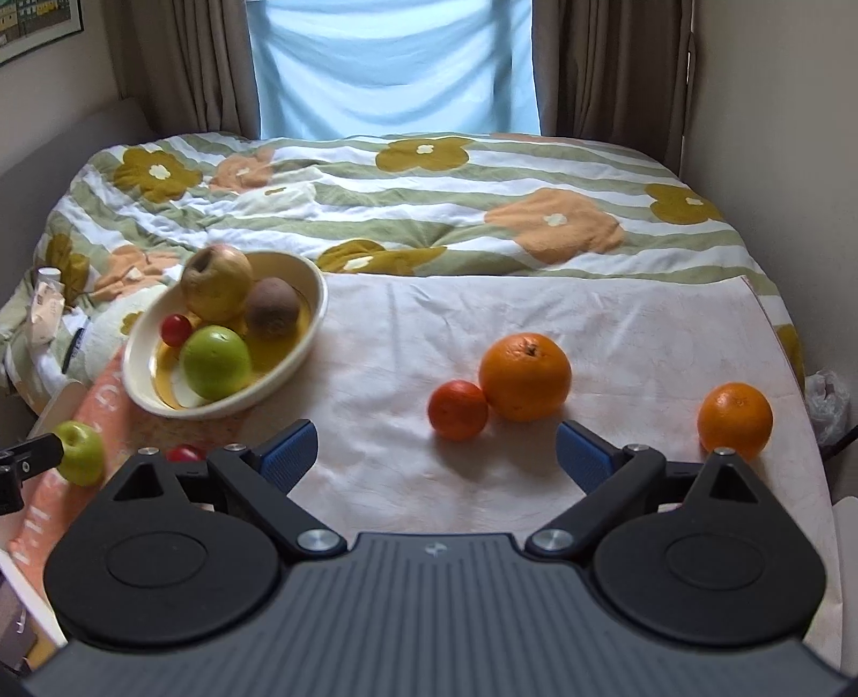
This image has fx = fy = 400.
Relative position in the image: is the orange at (525, 373) right or left of the green apple at (215, 364)?
=> right
Getting the small red tomato at (177, 327) to the orange at (525, 373) means moving it which way on screen, right or left?
=> right
Quick one: the orange at (525, 373) narrower than 3 cm? Reply YES or NO.
=> NO
